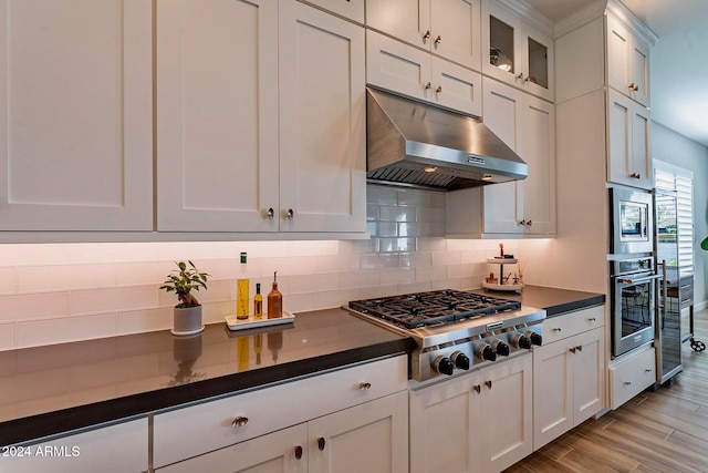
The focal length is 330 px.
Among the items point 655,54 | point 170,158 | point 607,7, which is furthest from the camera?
point 655,54

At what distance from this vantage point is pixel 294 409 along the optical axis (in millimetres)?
1080

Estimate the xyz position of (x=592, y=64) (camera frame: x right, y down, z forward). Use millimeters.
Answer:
(1674, -1204, 2334)

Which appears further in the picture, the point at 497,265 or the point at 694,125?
the point at 694,125

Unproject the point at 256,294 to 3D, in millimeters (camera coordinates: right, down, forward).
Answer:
(-474, 278, 1608)

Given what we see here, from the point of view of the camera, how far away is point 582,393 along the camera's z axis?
2.12 m

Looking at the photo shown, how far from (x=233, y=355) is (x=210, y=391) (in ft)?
0.65

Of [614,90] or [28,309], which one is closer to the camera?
[28,309]

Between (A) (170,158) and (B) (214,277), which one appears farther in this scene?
(B) (214,277)

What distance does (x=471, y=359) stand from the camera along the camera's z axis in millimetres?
1493

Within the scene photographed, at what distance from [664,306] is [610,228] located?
117 centimetres

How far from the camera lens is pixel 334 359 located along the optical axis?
1.16 meters

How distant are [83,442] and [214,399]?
0.97ft

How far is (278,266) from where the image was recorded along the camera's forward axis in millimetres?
1739

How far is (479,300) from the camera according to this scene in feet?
6.33

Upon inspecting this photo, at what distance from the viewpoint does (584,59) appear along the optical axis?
2.38 meters

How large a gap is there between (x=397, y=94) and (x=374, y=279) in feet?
3.47

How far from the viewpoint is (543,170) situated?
244 cm

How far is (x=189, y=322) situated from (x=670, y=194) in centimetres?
380

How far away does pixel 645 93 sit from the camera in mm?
2652

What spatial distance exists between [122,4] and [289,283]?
1.28 meters

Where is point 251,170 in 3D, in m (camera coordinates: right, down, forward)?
(-0.41, -0.27, 1.33)

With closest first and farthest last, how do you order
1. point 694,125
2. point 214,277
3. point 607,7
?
point 214,277
point 607,7
point 694,125
